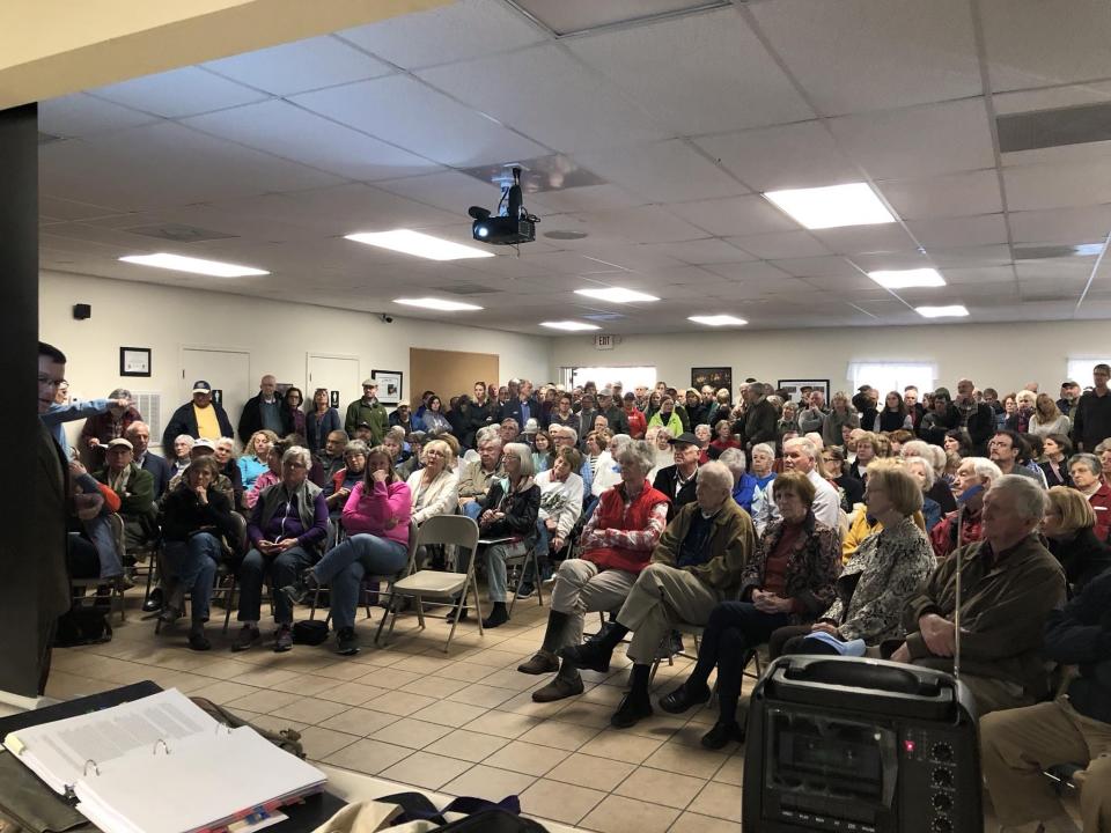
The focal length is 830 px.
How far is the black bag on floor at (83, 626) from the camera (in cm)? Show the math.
Edges: (56, 629), (112, 629)
Physical size ≈ 35.6 cm
Size in the image = 112 - 56 = 56 px
Distance from the camera = focal length * physical size / size in the image = 830 * 35.6 / 56 = 527.6 cm
